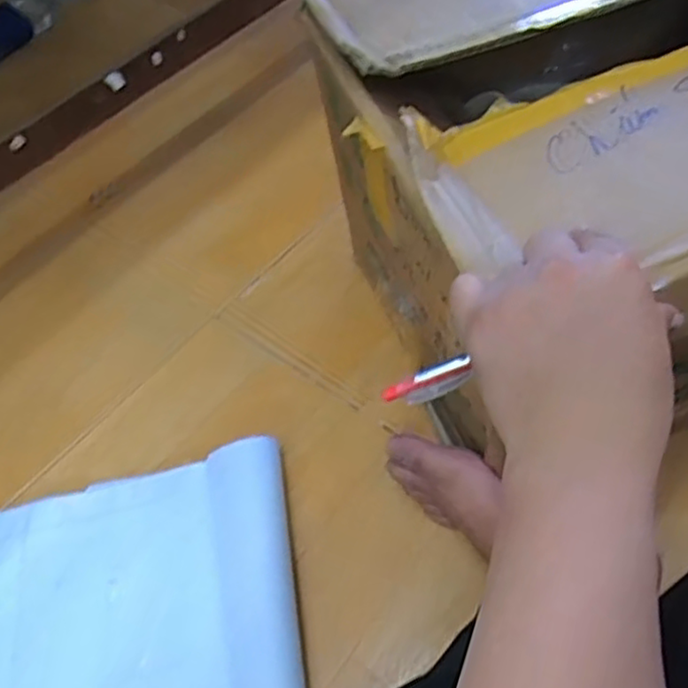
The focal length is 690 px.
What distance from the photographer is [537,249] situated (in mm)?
303

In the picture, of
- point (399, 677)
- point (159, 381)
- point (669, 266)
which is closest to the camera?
point (669, 266)

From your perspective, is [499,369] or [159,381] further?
[159,381]

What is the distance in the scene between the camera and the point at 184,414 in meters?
0.682

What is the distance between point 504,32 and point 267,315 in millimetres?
397

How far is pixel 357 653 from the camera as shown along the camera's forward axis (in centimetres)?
54.2

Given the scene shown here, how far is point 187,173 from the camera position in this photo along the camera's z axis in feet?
2.792

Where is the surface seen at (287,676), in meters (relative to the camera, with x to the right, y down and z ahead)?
(-0.035, 0.231, 0.525)

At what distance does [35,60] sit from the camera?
3.401 ft

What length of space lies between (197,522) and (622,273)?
43.5cm

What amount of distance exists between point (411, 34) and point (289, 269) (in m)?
0.362

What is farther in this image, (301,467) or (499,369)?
(301,467)

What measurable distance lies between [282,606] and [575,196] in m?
0.379

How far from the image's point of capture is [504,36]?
41.6 centimetres

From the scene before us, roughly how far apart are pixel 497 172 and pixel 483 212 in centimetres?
3.6

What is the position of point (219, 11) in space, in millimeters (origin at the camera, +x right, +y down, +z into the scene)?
(-130, -354, 718)

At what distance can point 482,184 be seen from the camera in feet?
1.277

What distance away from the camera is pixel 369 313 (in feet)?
2.306

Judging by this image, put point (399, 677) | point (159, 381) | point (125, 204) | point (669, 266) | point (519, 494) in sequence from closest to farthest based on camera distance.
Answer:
point (519, 494) → point (669, 266) → point (399, 677) → point (159, 381) → point (125, 204)

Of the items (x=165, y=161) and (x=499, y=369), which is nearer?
(x=499, y=369)

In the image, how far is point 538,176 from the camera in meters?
0.389

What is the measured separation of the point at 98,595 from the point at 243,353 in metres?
0.235

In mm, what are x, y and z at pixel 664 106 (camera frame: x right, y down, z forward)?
(205, -152, 402)
